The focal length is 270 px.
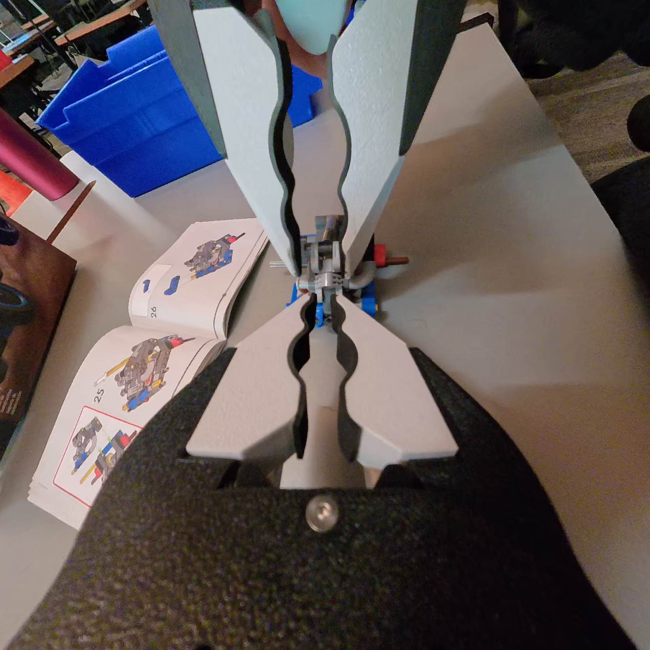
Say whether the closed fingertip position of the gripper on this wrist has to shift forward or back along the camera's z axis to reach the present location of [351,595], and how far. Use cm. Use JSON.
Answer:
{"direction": "back", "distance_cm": 11.2}

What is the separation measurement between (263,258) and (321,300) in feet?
0.367

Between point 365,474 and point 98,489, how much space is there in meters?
0.168

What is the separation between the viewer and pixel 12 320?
238 millimetres

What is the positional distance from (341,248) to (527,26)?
4.694ft

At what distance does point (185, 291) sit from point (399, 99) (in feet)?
0.652

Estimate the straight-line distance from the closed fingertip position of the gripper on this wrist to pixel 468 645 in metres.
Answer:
0.131

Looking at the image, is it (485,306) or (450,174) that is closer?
(485,306)

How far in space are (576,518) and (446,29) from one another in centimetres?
18.3

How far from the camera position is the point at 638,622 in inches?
3.77

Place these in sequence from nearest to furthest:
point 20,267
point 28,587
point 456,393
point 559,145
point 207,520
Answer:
1. point 207,520
2. point 456,393
3. point 28,587
4. point 559,145
5. point 20,267

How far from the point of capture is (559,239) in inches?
6.83

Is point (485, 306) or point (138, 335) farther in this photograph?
point (138, 335)

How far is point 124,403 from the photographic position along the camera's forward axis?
7.38 inches

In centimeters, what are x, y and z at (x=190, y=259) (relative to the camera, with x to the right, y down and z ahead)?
(-12.4, -6.1, 25.2)

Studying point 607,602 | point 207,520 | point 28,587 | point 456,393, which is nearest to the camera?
point 207,520

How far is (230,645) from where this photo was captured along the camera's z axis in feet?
0.120

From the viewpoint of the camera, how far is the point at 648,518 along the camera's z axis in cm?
10.7

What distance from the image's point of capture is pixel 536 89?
1385mm

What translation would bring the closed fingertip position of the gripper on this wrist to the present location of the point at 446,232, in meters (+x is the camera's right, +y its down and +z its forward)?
(0.090, -0.054, 0.048)

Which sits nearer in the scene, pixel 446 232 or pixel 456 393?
pixel 456 393

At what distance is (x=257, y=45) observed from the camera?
0.087m

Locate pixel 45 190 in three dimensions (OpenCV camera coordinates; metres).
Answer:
(-0.440, -0.212, 0.429)

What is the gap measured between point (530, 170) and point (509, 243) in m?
0.075

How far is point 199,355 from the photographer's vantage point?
0.630 feet

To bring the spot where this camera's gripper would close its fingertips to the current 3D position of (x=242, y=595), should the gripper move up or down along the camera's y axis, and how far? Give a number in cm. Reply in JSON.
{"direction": "down", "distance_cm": 5.5}

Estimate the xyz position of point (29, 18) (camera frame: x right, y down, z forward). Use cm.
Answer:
(-320.8, -332.9, 295.8)
